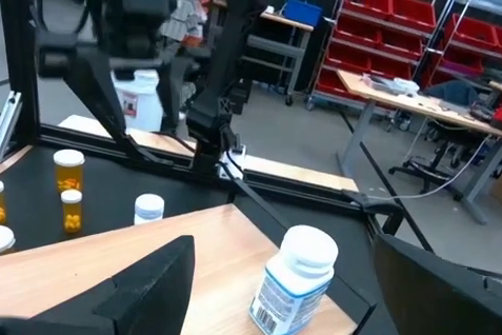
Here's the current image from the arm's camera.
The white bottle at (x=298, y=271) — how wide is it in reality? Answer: 46 millimeters
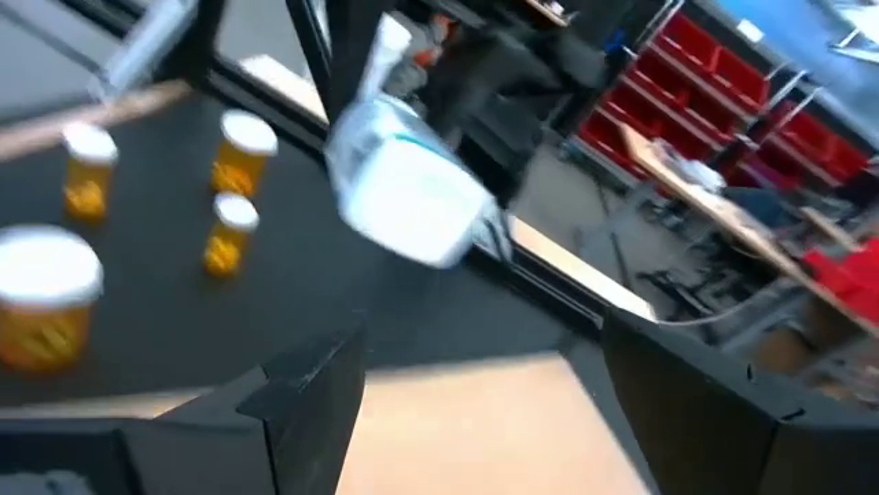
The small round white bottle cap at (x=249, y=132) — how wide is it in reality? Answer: 50 millimeters
